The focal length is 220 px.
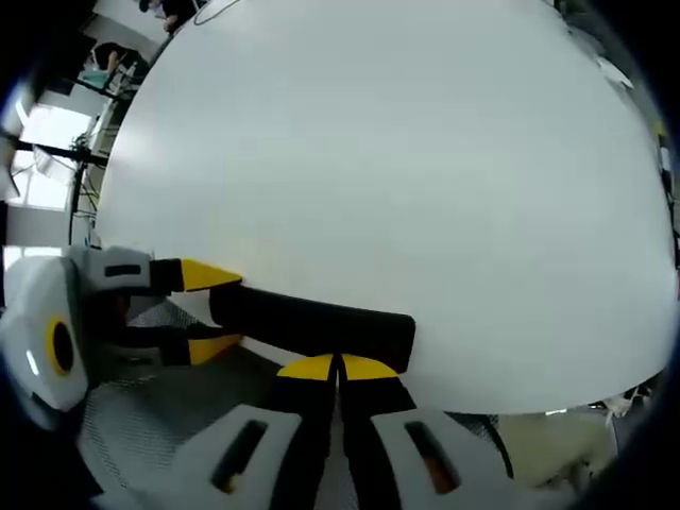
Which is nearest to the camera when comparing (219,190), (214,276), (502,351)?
(502,351)

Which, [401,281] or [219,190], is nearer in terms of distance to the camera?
[401,281]

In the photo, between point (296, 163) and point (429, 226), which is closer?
point (429, 226)

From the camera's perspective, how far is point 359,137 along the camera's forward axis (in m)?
0.133

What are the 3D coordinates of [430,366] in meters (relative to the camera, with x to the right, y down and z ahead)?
(0.057, 0.069, 0.118)

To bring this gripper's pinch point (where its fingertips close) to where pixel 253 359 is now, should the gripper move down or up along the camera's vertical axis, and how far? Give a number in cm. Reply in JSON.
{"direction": "down", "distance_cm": 2.8}

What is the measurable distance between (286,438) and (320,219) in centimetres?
12.0

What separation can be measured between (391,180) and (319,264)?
0.068 metres

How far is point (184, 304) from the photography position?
0.605 feet

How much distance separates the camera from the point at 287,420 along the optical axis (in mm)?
52

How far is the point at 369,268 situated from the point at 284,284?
0.059 metres

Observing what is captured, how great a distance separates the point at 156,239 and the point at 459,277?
0.305 meters

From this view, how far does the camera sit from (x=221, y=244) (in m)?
0.167

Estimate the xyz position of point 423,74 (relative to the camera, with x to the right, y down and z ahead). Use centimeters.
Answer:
(6.4, -13.5, 11.8)

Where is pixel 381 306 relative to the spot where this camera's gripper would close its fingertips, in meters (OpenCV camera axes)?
(0.015, -0.025, 0.001)

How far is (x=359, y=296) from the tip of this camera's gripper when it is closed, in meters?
0.031

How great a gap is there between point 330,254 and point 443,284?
7.0 cm

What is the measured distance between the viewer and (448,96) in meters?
0.113

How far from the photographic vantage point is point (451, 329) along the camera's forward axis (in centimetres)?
11.5

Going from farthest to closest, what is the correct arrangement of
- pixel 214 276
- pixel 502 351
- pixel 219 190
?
pixel 219 190 > pixel 214 276 > pixel 502 351

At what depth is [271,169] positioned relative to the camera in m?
0.153

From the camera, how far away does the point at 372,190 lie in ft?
0.428

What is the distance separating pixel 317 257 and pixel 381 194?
56 millimetres

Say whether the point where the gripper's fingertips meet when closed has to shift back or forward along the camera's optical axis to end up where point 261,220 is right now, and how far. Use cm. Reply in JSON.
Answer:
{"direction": "forward", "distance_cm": 2.6}

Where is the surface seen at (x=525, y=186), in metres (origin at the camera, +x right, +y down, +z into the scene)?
(0.119, -0.044, 0.100)

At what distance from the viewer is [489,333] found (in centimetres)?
10.8

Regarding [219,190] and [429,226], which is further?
[219,190]
